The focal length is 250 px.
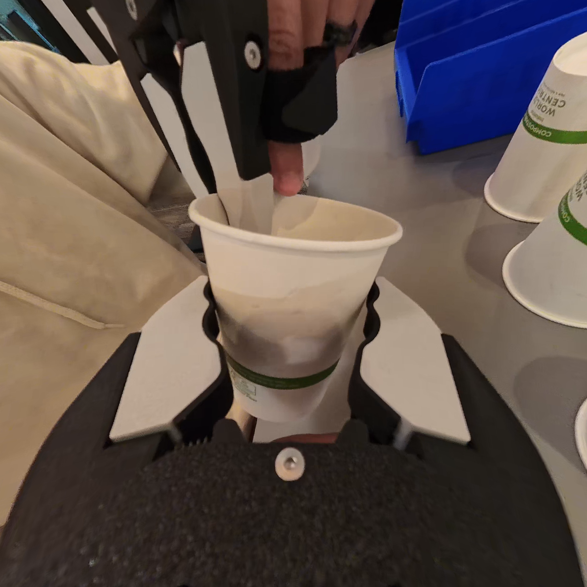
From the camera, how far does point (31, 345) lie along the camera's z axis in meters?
0.230

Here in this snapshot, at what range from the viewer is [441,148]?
1.005 ft

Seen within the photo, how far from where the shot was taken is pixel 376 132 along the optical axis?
14.80 inches

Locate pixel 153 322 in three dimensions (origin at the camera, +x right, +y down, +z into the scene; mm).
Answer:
(-51, 11, 91)

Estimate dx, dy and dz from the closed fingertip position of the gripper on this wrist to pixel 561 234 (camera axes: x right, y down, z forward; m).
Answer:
(0.170, -0.027, 0.012)

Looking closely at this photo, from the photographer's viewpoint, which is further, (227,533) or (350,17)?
(350,17)

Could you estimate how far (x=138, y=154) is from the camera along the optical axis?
30.7cm

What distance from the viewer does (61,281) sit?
0.252 m

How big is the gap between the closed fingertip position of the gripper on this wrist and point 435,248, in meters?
0.185

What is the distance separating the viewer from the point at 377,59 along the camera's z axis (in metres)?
0.483

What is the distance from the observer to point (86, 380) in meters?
0.262

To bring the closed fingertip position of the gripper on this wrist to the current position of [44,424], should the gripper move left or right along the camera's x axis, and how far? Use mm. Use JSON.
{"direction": "left", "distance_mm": 235}

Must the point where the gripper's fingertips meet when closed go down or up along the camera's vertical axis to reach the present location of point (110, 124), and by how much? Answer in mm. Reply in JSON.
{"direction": "up", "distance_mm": 183}

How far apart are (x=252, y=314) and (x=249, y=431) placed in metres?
0.261

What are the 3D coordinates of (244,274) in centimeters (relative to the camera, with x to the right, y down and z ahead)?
(-1.7, -0.7, 8.4)

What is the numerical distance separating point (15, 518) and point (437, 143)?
40.9cm

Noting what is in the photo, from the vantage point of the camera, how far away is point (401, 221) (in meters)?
0.281

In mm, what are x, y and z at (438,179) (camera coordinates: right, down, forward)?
(172, -135, 292)

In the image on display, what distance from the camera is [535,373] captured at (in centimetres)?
17.7

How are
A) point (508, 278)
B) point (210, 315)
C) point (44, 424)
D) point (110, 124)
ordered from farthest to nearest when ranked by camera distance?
1. point (110, 124)
2. point (44, 424)
3. point (508, 278)
4. point (210, 315)

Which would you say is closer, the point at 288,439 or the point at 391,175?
the point at 288,439

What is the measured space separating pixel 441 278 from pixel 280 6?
226 millimetres

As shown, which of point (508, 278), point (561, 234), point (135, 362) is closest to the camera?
point (135, 362)

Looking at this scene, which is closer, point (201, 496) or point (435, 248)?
point (201, 496)

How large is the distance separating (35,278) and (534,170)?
1.497ft

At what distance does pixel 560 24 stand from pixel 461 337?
0.266m

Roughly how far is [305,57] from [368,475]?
0.131 meters
